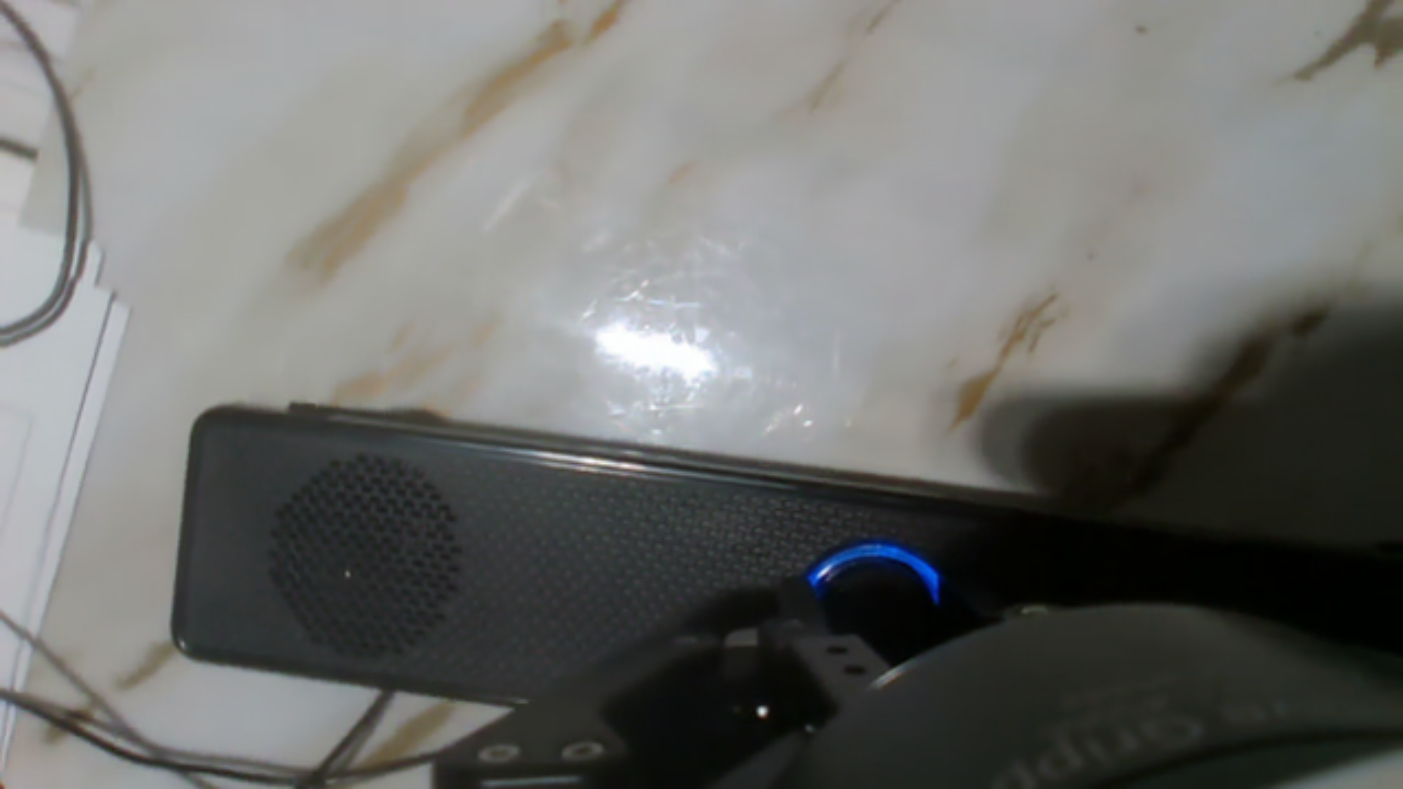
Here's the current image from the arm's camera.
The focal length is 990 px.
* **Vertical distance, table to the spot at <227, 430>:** 6.2 centimetres
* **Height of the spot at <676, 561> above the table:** 5.9 centimetres
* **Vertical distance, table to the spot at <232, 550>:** 6.0 centimetres
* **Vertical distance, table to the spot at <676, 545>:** 5.9 centimetres
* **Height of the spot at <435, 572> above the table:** 5.8 centimetres
